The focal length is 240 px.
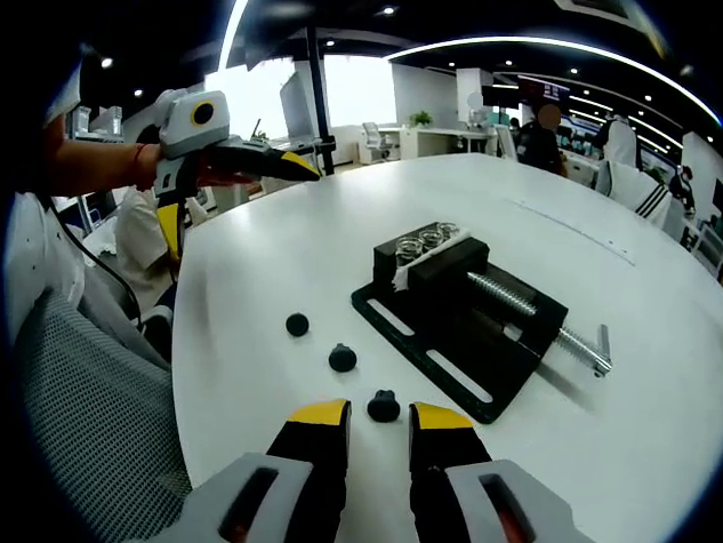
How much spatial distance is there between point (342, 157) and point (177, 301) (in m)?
4.95

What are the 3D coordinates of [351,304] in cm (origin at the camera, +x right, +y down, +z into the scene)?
(-0.9, 2.9, 21.3)

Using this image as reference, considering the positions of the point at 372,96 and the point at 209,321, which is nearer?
the point at 209,321

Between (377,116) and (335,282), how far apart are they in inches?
208.04

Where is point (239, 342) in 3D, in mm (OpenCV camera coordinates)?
(-108, 61, 188)

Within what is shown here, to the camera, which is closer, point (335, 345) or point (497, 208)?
point (335, 345)

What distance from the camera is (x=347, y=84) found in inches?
148.62

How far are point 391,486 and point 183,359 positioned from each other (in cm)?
20.4

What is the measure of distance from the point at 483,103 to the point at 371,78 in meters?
2.40

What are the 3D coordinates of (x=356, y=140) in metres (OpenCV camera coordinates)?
(-0.120, -2.725, 4.499)

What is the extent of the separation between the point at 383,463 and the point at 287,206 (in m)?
0.48

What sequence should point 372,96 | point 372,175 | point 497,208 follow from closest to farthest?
point 497,208
point 372,175
point 372,96

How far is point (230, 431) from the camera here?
0.393 feet

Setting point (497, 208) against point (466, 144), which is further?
point (466, 144)

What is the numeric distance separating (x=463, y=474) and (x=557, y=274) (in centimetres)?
26.4

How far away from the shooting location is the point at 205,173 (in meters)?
0.24

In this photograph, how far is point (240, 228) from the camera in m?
0.42

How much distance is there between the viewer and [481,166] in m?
0.69

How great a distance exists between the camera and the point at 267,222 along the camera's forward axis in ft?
1.37

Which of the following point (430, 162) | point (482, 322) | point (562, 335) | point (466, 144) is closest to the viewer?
point (562, 335)

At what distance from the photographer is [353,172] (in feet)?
2.22

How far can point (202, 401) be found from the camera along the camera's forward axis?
13.8 centimetres

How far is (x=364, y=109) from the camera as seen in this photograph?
4186 millimetres
